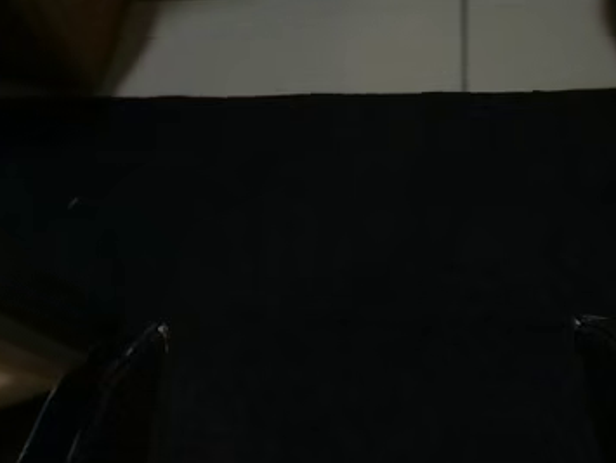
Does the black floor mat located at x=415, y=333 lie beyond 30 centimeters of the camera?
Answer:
Yep.
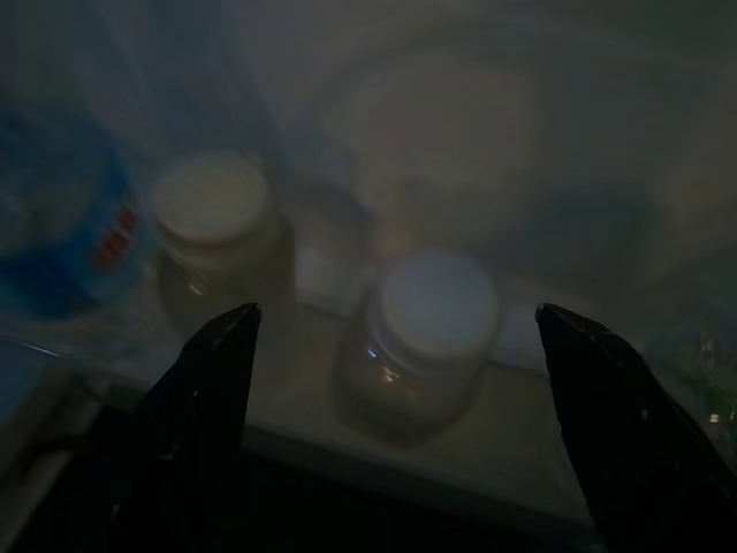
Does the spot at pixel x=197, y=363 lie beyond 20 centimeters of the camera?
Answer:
Nope.
